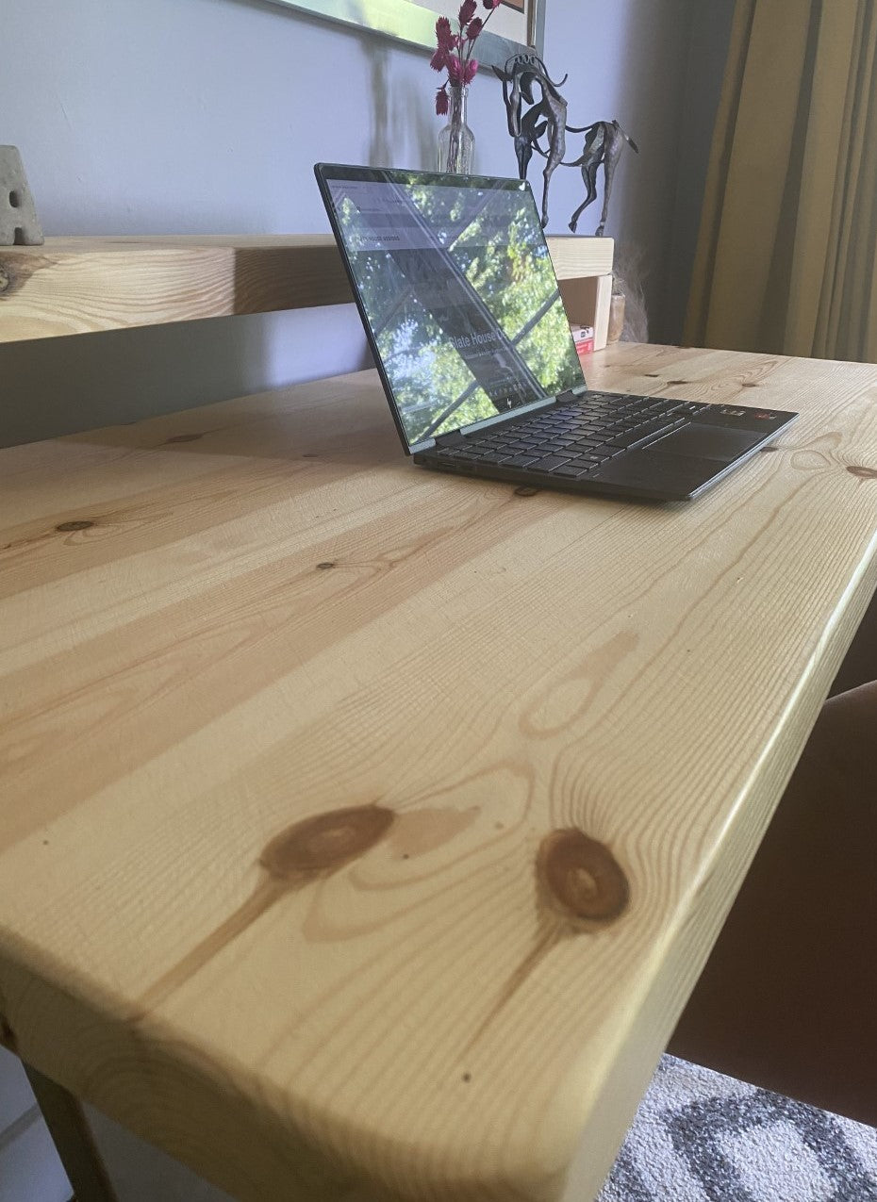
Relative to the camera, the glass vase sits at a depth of 1155 millimeters.
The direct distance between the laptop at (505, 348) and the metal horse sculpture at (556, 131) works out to 513 millimeters.
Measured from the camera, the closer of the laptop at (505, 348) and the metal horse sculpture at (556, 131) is the laptop.
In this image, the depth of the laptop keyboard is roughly 811 millimeters.
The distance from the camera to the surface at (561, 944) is 414 millimeters.
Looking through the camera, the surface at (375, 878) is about 432 millimeters away.
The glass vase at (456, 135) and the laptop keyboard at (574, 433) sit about 479 millimeters from each other.
